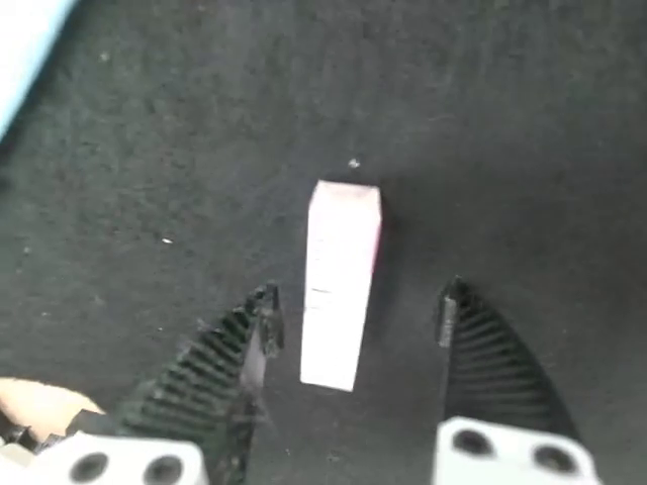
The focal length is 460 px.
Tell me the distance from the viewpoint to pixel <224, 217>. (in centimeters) 12.7 cm
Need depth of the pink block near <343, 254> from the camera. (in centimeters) 11.4 cm
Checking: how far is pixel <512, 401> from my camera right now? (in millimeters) 87 mm
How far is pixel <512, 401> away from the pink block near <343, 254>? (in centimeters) 4.9 cm
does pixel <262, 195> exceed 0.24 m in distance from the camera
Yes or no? no
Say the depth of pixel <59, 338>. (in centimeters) 16.0 cm
